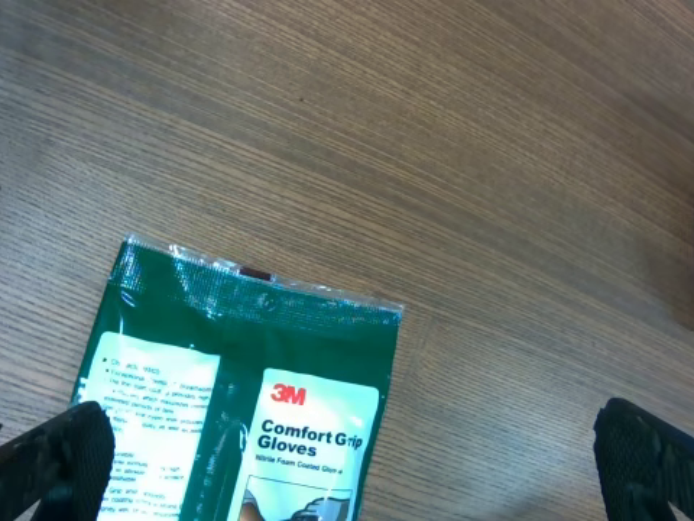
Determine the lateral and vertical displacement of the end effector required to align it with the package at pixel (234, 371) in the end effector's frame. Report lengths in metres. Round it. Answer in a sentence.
The alignment correction needed for the package at pixel (234, 371) in the end effector's frame is 0.05 m to the left and 0.06 m down.
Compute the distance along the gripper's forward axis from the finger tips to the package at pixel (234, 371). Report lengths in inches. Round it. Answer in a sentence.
In the gripper's forward direction, the gap from the tips to the package at pixel (234, 371) measures 4 in.
